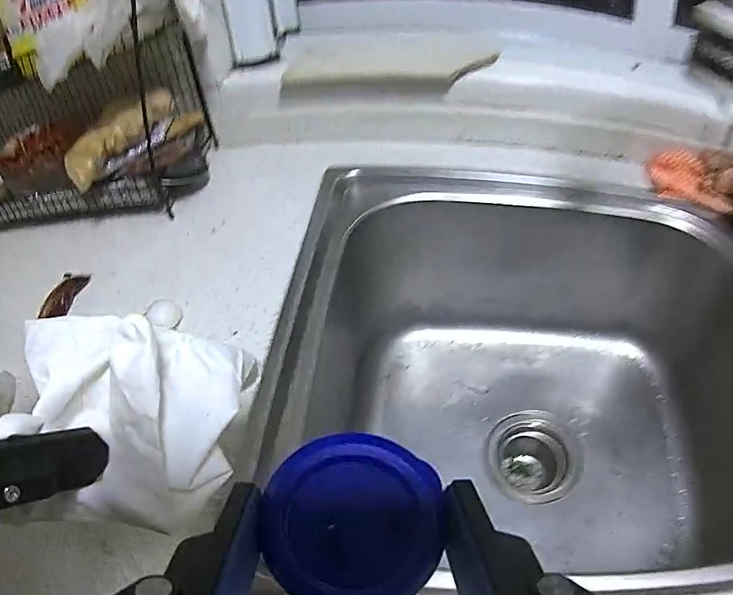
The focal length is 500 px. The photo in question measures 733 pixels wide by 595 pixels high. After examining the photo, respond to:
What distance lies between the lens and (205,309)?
40.7 cm

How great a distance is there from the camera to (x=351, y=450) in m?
0.11

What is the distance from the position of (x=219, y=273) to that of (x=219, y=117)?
0.25m

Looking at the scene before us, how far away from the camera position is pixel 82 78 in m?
0.50

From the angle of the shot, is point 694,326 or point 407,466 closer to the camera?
point 407,466

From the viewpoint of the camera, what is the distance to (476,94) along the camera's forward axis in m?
0.55

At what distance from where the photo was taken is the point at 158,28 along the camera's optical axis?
1.445 ft

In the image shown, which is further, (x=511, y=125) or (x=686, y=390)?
(x=511, y=125)

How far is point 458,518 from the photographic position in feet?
0.32

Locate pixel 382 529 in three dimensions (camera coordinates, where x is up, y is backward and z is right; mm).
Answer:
(-52, -103, 4)

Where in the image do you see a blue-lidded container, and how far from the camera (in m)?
(350,523), 0.103 m

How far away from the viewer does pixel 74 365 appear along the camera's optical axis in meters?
0.16

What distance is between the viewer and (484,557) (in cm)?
8.1

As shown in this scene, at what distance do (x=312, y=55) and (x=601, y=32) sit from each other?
1.309ft

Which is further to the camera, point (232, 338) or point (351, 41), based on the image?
point (351, 41)

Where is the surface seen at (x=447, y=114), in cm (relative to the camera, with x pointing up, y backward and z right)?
(22.1, -56.5, 9.7)

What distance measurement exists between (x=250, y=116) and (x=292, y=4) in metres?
0.17

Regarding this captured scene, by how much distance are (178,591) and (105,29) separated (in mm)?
504

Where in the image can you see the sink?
(316, 265)
